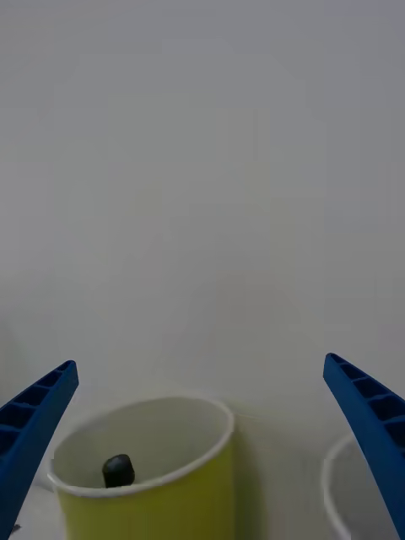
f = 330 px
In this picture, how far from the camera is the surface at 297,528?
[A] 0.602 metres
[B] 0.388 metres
B
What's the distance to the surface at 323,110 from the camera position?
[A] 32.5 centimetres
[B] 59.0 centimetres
A
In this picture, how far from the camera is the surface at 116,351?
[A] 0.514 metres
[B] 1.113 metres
A
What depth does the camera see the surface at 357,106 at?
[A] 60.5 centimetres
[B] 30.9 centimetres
B
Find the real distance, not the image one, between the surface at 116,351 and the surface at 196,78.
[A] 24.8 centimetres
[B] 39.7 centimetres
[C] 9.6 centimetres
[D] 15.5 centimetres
B
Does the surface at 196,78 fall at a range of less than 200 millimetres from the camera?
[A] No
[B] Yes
A
